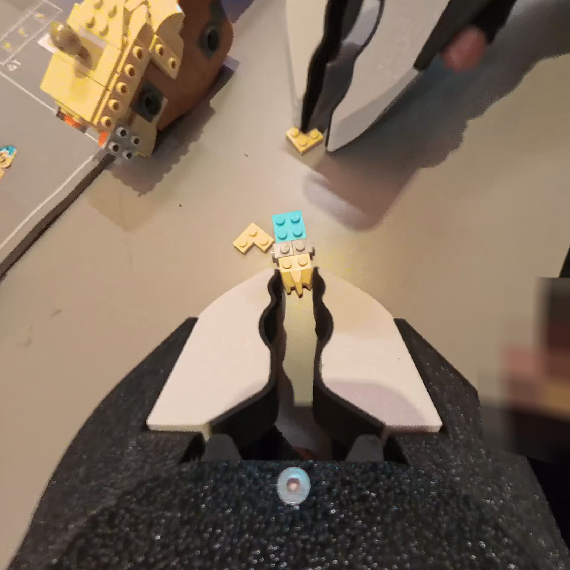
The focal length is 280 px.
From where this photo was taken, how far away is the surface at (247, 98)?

Depth: 18.0 centimeters.

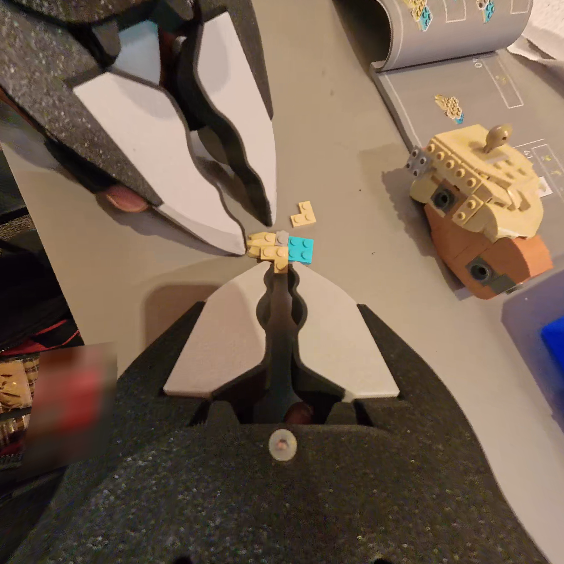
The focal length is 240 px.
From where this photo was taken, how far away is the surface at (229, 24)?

Depth: 9.6 centimeters.

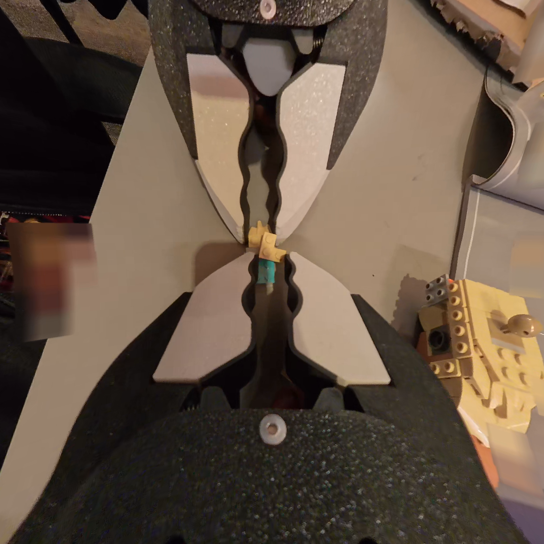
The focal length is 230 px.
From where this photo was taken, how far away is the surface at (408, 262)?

Depth: 16.4 centimeters.

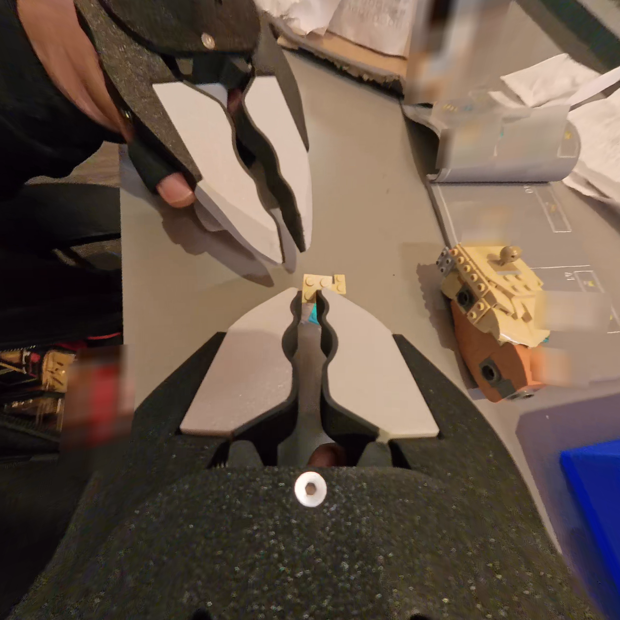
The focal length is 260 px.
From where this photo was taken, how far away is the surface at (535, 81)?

Depth: 30.9 centimeters.

